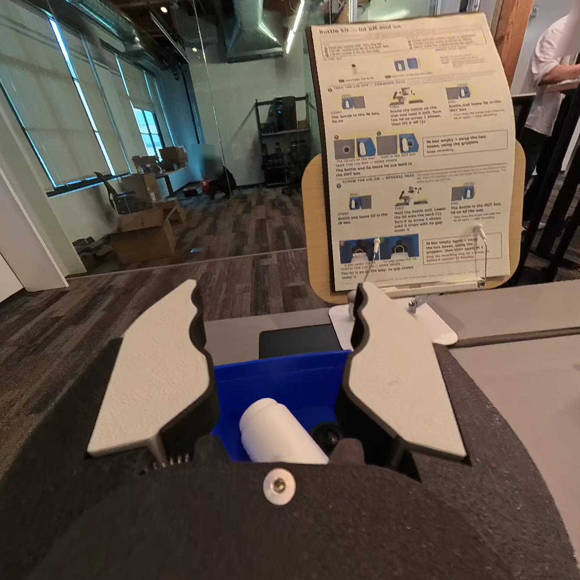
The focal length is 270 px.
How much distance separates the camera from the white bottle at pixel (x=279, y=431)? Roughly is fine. Roughly 313 mm.
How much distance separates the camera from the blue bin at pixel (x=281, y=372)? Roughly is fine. Roughly 384 mm.
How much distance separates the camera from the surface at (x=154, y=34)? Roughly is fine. Roughly 5043 mm.
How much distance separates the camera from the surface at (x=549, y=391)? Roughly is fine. Roughly 415 mm.
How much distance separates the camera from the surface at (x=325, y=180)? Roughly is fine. Roughly 418 mm.
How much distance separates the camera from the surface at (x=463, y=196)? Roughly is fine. Roughly 430 mm.
